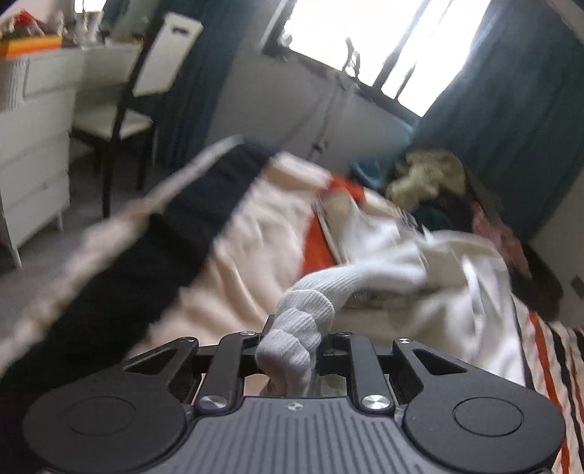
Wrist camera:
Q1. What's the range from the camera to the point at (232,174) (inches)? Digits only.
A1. 18.1

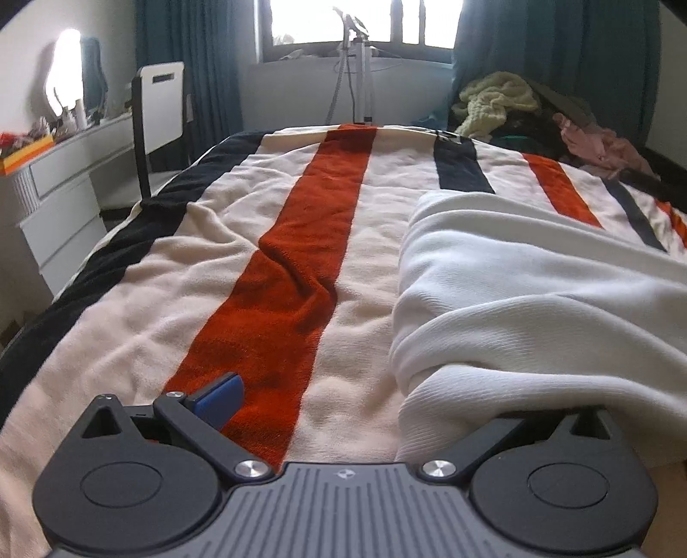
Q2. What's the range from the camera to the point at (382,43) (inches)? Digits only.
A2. 53.6

